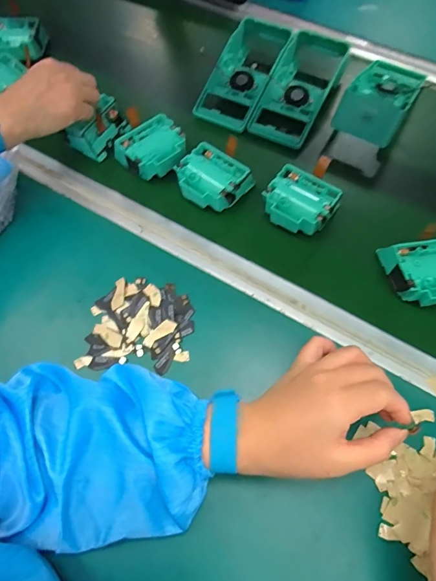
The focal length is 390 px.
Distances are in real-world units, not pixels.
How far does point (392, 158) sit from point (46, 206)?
45.4 cm

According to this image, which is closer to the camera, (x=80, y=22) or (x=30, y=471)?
(x=30, y=471)

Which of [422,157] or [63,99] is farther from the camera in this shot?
[422,157]

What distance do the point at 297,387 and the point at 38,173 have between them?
43.1 cm

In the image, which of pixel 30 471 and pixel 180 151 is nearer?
pixel 30 471

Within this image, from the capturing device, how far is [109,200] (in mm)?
488

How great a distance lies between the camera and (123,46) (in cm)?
73.7

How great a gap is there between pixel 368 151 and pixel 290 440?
41.1cm

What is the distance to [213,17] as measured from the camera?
0.719 metres

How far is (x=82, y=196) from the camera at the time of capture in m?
0.489

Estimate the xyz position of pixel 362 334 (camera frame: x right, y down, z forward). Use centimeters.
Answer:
(14.9, 4.6, 40.1)

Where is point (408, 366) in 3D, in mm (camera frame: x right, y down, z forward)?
(190, 76, 388)

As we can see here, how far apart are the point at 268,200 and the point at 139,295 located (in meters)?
0.180

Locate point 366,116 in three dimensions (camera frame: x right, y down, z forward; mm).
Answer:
(183, -214, 480)

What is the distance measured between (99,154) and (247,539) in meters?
0.470

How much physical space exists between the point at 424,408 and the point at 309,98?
1.383 feet

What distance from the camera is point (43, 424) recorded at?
296 millimetres

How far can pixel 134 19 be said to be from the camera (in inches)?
29.18

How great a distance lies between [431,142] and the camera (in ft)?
1.753

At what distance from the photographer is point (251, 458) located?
0.298 meters

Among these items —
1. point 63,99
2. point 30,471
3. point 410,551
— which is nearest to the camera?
point 30,471

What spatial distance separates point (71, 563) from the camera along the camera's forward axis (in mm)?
318

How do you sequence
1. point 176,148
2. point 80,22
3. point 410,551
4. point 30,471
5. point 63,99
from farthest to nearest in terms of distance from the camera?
point 80,22, point 176,148, point 63,99, point 410,551, point 30,471
